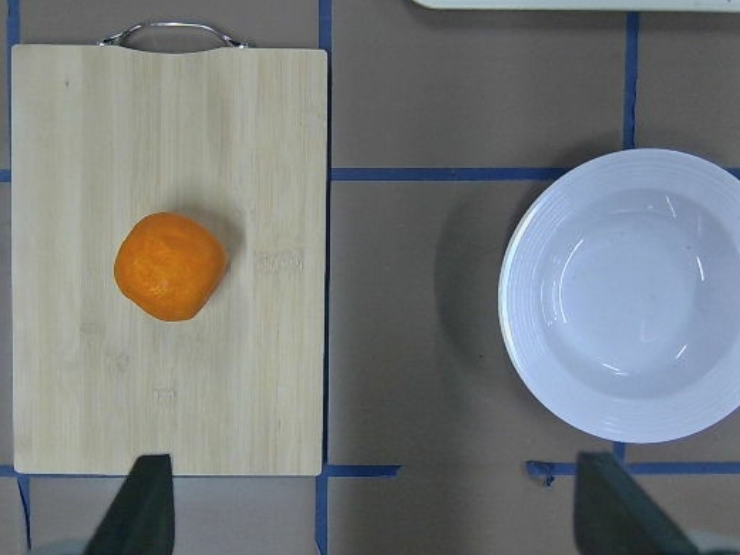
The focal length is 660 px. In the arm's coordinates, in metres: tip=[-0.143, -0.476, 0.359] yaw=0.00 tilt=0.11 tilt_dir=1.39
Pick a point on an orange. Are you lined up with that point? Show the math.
Orange: at (172, 262)
Spot straight below the gripper: (328, 301)
Offset right in the picture: about -0.105 m
Offset up in the picture: about 0.037 m
Picture right, in the arm's axes = (cos(yaw), sin(yaw)) = (cos(0.00), sin(0.00)) = (1.000, 0.000)
Picture up, in the arm's axes = (-sin(yaw), cos(yaw)) = (0.000, 1.000)
Move = offset right * picture right + offset up * picture up = -0.105 * (1.000, 0.000) + 0.037 * (0.000, 1.000) = (-0.105, 0.037) m
New position = tip + move = (-0.143, -0.476) + (-0.105, 0.037) = (-0.248, -0.439) m
Distance to move = sqrt((-0.105)^2 + 0.037^2) = 0.111 m
Lined up (within 0.02 m)? 0.111 >= 0.02, so no
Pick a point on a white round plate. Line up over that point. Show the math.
White round plate: at (633, 279)
Spot straight below the gripper: (328, 301)
Offset right in the picture: about 0.244 m
Offset up in the picture: about 0.012 m
Picture right, in the arm's axes = (cos(yaw), sin(yaw)) = (cos(0.00), sin(0.00)) = (1.000, 0.000)
Picture up, in the arm's axes = (-sin(yaw), cos(yaw)) = (0.000, 1.000)
Move = offset right * picture right + offset up * picture up = 0.244 * (1.000, 0.000) + 0.012 * (0.000, 1.000) = (0.244, 0.012) m
New position = tip + move = (-0.143, -0.476) + (0.244, 0.012) = (0.101, -0.464) m
Distance to move = sqrt(0.244^2 + 0.012^2) = 0.244 m
Already lined up (within 0.02 m)? 0.244 >= 0.02, so no
